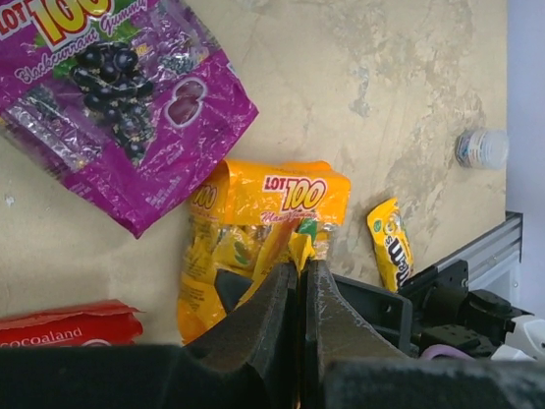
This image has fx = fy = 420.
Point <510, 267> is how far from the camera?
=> It's about 74.2 cm away.
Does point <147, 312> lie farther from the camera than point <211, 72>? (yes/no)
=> Yes
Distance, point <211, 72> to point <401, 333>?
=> Straight line: 22.3 cm.
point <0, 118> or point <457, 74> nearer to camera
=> I'd say point <0, 118>.
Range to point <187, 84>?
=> Roughly 30.9 cm.
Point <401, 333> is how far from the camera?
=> That's 25.5 cm.
